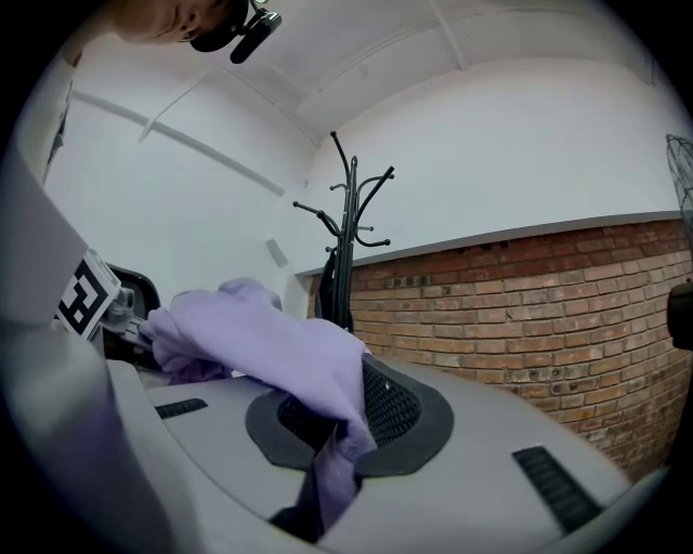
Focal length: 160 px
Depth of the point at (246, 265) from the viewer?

It's about 103.8 cm away.

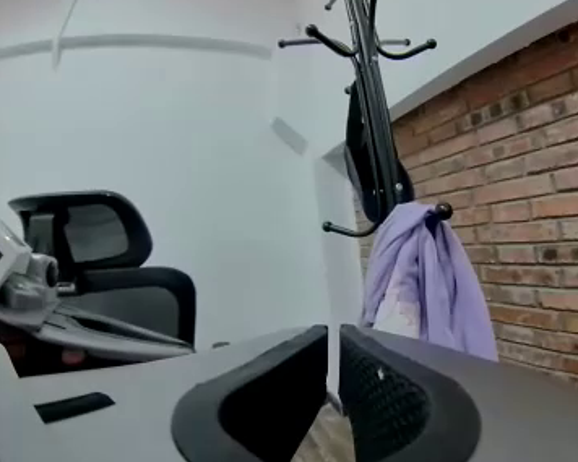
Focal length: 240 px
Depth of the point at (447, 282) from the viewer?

It's about 26.9 cm away.

